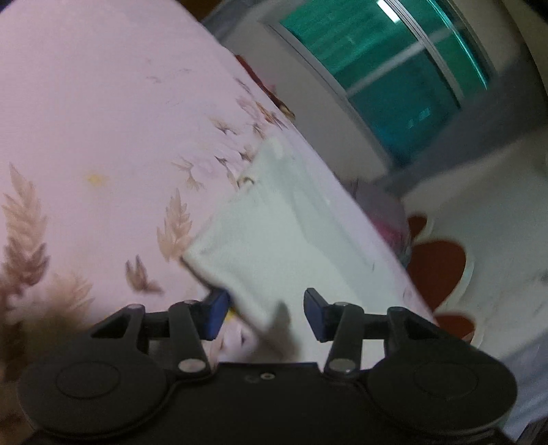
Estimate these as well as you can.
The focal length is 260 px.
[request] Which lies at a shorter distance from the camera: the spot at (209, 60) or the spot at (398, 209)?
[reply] The spot at (209, 60) is nearer.
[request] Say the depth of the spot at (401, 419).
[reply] Looks like 1.5in.
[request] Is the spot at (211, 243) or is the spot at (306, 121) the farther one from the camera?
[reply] The more distant is the spot at (306, 121).
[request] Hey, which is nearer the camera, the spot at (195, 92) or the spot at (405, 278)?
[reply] I'd say the spot at (195, 92).
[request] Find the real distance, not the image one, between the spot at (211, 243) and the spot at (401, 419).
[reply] About 5.4in.
